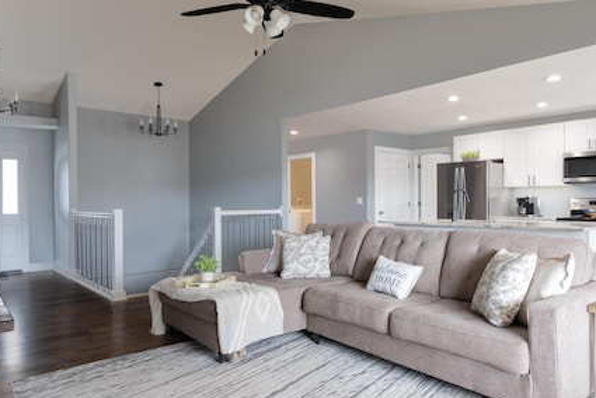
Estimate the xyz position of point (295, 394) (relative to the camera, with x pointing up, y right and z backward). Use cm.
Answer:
(-116, -1, -259)

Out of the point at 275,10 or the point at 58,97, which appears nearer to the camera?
the point at 275,10

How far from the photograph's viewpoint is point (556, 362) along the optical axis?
1.94 metres

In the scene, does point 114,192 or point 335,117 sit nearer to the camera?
point 335,117

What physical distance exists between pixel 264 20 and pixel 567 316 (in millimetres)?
2440

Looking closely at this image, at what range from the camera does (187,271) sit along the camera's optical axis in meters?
6.71

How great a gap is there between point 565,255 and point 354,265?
177 cm

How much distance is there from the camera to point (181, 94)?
7789 mm

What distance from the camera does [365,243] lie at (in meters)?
3.77

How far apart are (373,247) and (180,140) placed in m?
5.98

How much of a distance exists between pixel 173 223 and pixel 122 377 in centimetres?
573

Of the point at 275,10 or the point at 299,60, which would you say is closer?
the point at 275,10

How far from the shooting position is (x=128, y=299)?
5190 millimetres

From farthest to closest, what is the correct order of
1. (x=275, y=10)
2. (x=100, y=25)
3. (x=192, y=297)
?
(x=100, y=25) > (x=192, y=297) > (x=275, y=10)

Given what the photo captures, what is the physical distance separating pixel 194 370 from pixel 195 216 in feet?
18.8

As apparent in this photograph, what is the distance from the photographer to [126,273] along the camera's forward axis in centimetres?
797

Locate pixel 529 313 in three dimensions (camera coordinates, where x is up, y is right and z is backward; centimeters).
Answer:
(-57, 116, -205)

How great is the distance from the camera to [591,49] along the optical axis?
3129 millimetres

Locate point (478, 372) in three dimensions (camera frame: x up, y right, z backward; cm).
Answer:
(-94, 99, -226)

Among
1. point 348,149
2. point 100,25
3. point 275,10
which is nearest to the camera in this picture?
point 275,10

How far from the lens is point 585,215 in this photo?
17.3ft

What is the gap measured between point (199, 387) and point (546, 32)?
144 inches

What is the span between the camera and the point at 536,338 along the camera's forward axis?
2.00 meters
